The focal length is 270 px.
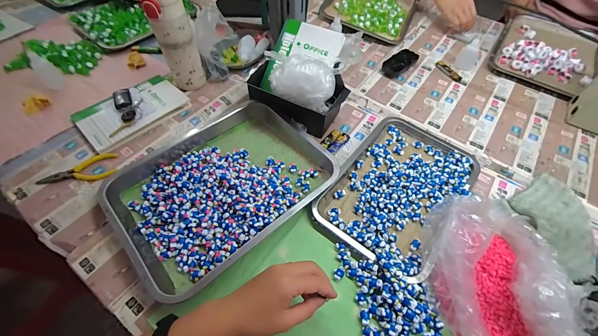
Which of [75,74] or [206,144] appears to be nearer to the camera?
[206,144]

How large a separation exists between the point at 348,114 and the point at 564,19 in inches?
35.78

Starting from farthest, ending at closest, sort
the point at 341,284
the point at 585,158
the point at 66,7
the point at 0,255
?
the point at 66,7 → the point at 0,255 → the point at 585,158 → the point at 341,284

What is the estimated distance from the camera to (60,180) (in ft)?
1.615

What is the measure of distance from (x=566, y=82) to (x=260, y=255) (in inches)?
33.96

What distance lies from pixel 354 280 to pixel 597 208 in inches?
18.82

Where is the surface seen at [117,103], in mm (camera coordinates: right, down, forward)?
(-381, -135, 573)

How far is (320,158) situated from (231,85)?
0.984 ft

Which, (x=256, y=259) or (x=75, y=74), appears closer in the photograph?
(x=256, y=259)

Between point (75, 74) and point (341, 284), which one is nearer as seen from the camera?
point (341, 284)

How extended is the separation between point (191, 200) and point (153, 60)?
47.1 cm

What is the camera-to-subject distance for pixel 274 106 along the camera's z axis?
56.6cm

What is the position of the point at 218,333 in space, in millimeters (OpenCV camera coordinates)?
(-85, 175, 287)

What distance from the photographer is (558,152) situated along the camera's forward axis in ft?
1.862

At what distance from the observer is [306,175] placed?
51.1cm

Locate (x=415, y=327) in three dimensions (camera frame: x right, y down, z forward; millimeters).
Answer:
(157, 216, 364)

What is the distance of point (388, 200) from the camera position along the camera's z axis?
18.46 inches

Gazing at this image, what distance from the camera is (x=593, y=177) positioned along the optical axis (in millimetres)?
526

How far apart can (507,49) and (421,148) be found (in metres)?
0.479

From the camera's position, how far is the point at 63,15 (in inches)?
35.95

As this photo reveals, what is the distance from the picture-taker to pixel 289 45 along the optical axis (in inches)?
23.39

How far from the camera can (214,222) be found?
1.475 feet

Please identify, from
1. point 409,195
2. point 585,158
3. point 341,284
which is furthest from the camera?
point 585,158
